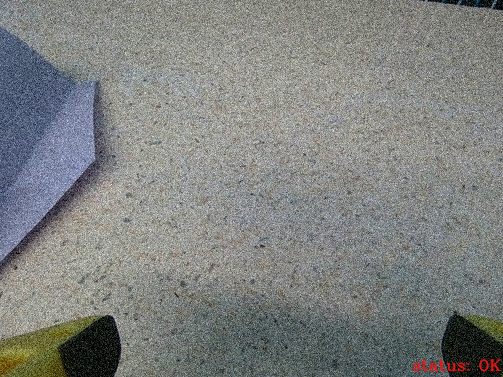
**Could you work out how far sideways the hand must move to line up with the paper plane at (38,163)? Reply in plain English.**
Probably 0.145 m to the left.

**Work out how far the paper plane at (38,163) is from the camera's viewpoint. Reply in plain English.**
That's 0.201 m.

